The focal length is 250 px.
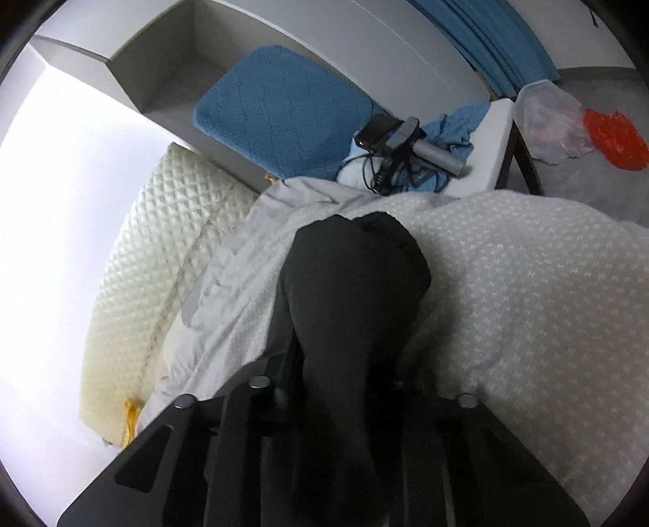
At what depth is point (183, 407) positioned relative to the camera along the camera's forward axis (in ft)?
0.204

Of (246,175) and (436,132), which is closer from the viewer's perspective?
(436,132)

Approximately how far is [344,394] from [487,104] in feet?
1.963

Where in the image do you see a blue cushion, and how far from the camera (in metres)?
(279, 109), 0.509 metres

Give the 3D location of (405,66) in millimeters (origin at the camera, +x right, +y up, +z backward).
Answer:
(278, 691, -592)

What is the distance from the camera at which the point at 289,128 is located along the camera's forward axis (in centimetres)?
52.4

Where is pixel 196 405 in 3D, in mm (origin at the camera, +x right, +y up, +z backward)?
(-41, -44, -64)

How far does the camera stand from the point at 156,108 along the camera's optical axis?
0.698 m

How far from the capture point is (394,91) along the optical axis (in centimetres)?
59.2

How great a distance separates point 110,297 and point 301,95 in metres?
1.062

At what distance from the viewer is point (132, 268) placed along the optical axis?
0.792 metres

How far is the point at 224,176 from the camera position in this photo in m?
0.867

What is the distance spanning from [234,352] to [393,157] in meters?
0.367

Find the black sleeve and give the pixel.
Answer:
(352, 263)

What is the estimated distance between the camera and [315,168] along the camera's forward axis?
556 millimetres

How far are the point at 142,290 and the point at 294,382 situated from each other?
103.6 centimetres

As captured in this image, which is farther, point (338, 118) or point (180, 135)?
point (180, 135)

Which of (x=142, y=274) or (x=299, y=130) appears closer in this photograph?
(x=299, y=130)

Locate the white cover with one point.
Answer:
(526, 303)

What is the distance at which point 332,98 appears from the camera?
53.8cm
